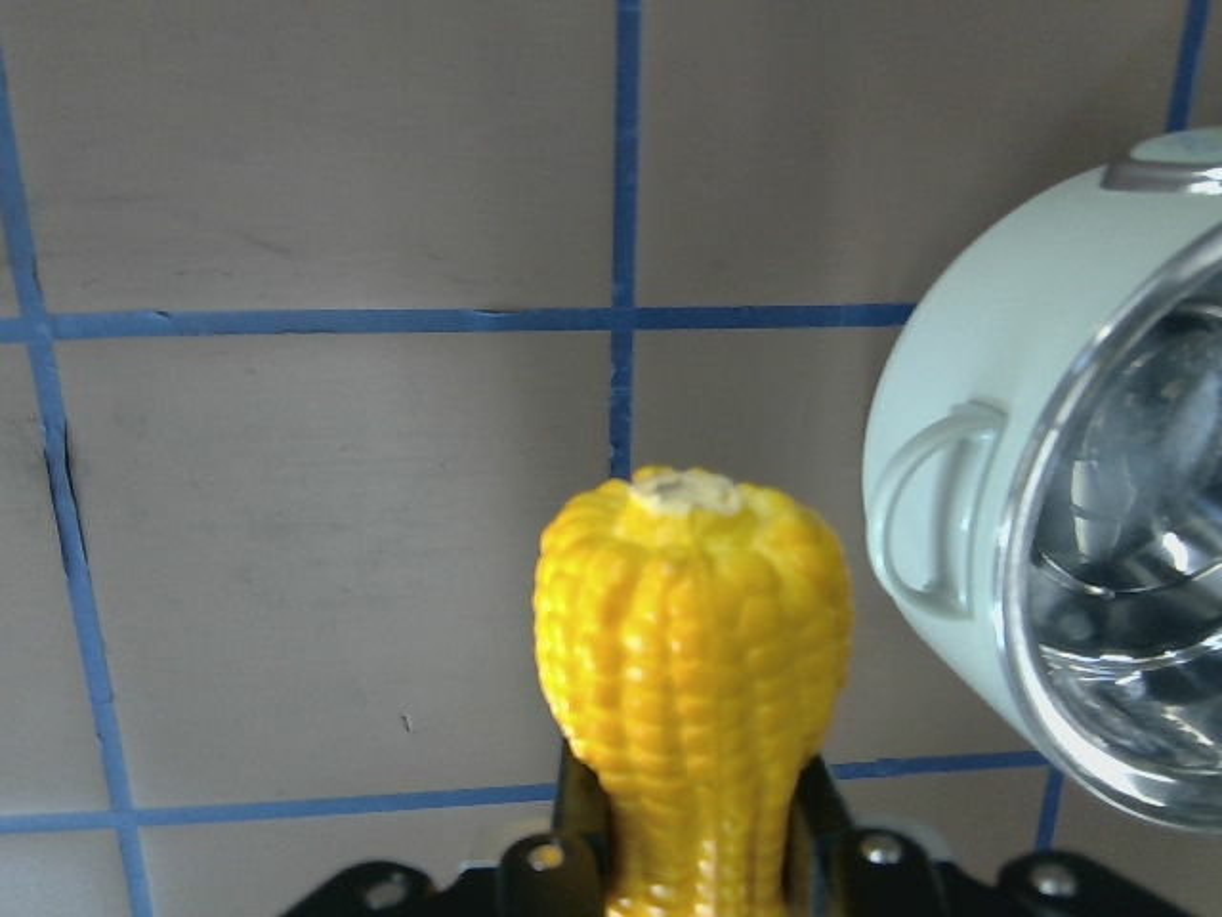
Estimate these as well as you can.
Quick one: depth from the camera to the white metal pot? 27.5 cm
